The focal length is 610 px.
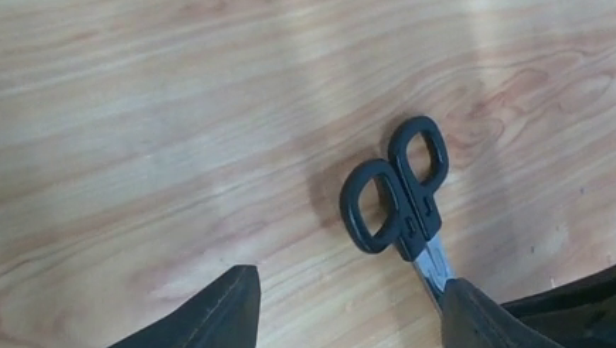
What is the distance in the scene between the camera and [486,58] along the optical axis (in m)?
0.27

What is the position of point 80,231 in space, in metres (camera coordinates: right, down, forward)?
(-0.068, 0.017, 0.187)

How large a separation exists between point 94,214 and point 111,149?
0.02 metres

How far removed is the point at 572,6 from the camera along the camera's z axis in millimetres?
293

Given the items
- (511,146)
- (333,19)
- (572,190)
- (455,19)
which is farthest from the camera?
(572,190)

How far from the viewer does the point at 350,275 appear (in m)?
0.24

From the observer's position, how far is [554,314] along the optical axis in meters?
0.22

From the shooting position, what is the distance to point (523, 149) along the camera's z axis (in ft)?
0.93

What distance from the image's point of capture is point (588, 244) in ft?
1.03

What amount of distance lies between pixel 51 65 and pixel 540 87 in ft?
0.69

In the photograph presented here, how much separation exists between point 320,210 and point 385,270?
0.136 feet

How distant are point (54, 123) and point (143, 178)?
0.03 m

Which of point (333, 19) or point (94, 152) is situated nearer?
point (94, 152)

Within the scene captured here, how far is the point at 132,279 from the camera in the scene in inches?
7.70

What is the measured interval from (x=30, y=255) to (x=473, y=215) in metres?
0.18

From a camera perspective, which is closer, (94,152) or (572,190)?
(94,152)

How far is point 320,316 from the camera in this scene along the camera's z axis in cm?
23.3

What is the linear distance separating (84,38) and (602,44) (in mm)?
250

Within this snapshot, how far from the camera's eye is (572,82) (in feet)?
0.97

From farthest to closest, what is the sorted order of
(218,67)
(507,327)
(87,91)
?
(218,67) → (87,91) → (507,327)

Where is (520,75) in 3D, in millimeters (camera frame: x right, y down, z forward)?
(98, -45, 279)

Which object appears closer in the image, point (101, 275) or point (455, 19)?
point (101, 275)

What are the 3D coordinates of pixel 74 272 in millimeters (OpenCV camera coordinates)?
(-70, 30, 187)
